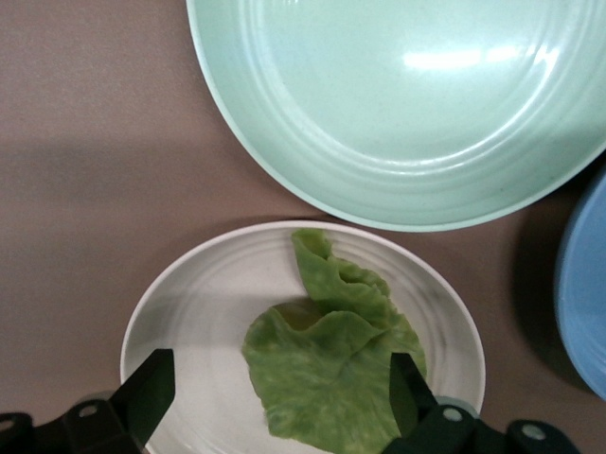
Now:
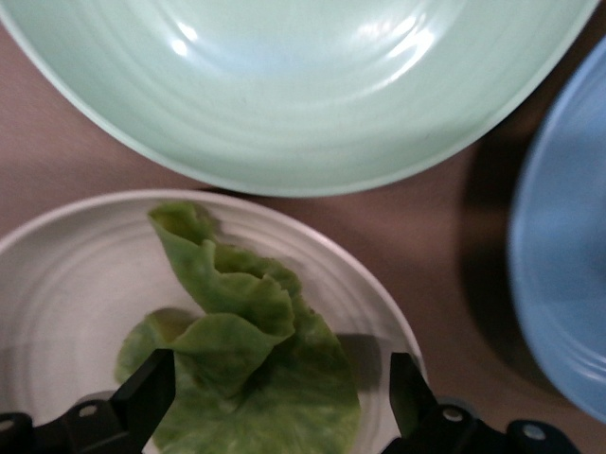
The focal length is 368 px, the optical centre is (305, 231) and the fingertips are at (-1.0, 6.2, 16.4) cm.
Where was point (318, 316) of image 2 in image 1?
[402, 315]
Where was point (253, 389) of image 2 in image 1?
[345, 367]
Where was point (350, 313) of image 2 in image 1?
[425, 313]
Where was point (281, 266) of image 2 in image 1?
[378, 276]
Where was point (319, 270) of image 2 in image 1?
[406, 281]
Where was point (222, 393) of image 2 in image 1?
[326, 369]
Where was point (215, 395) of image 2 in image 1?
[320, 370]
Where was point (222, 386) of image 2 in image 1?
[327, 363]
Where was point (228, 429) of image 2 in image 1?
[322, 397]
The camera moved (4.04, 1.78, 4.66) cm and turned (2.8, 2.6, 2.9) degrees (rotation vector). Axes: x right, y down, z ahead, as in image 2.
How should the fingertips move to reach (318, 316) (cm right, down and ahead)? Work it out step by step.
Match in image 1: (402, 315)
Lens distortion: small
With the camera's turn undone = (402, 315) rotated by (-2.8, -2.6, -2.9) degrees = (390, 328)
Parallax in x = 390 - 318 = 72 px
Pixels from centre = 390 - 305 = 85 px
Depth = (focal length × move right - pixels from centre × move ahead) / parallax = (368 × 4.04 - 85 × 4.66) / 72 = (1486.72 - 396.1) / 72 = 1090.62 / 72 = 15.1 cm
Right of the camera = (x - centre x) × depth / focal length = (318 - 305) × 15.1 / 368 = 0.5 cm
Down from the camera = (y - centre y) × depth / focal length = (316 - 231) × 15.1 / 368 = 3.5 cm
Offset = (right, down, depth) - fingertips = (0.5, 3.5, 15.1) - (-1.0, 6.2, 16.4) = (1.5, -2.7, -1.3) cm
Between the fingers? no
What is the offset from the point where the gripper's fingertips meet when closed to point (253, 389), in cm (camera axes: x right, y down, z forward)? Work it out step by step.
Match in image 1: (345, 367)
Lens distortion: small
With the camera's turn undone = (345, 367) rotated by (-2.8, -2.6, -2.9) degrees = (336, 385)
Parallax in x = 336 - 253 = 83 px
Pixels from centre = 336 - 305 = 31 px
Depth = (focal length × move right - pixels from centre × move ahead) / parallax = (368 × 4.04 - 31 × 4.66) / 83 = (1486.72 - 144.46) / 83 = 1342.26 / 83 = 16.2 cm
Right of the camera = (x - centre x) × depth / focal length = (253 - 305) × 16.2 / 368 = -2.3 cm
Down from the camera = (y - centre y) × depth / focal length = (389 - 231) × 16.2 / 368 = 7.0 cm
Offset = (right, down, depth) - fingertips = (-2.3, 7.0, 16.2) - (-1.0, 6.2, 16.4) = (-1.3, 0.8, -0.2) cm
Between the fingers? yes
